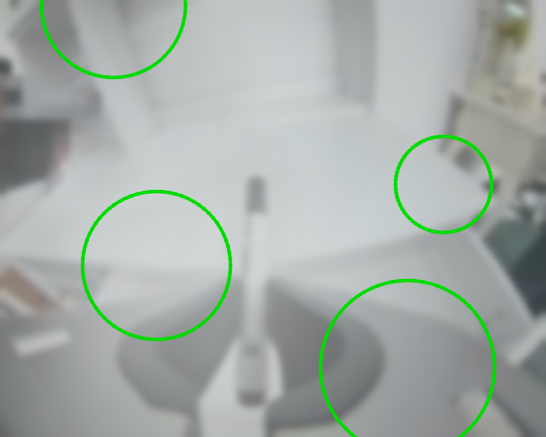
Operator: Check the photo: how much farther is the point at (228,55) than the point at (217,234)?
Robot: 25.7 centimetres.
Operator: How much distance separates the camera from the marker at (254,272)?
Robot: 11.5 centimetres.
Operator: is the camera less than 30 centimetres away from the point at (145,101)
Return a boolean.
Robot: False
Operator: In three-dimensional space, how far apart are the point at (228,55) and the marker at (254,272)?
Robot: 68.2 centimetres.
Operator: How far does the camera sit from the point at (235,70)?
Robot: 52.7 centimetres.
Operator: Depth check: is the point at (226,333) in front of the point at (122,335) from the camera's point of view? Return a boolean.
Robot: False
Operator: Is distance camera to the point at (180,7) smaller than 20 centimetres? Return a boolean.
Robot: False
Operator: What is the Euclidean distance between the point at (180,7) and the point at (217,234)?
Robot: 70.5 centimetres.
